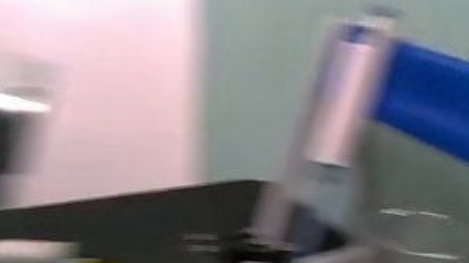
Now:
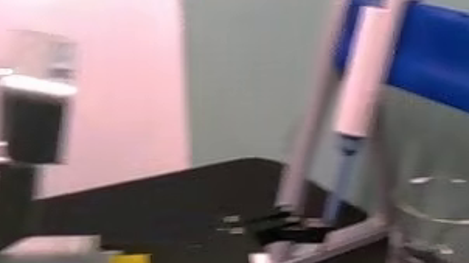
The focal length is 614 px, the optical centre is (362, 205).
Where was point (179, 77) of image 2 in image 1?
[187, 97]
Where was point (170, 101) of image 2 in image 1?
[176, 121]
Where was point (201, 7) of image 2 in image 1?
[212, 32]
